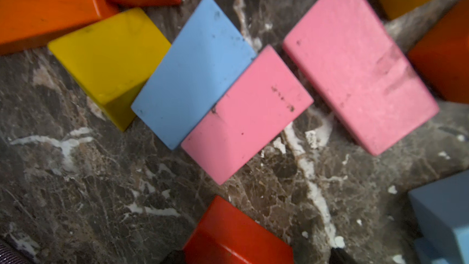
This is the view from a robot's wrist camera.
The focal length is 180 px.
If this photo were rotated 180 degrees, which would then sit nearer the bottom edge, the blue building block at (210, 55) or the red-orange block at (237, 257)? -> the blue building block
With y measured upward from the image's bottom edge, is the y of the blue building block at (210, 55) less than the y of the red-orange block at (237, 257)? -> no
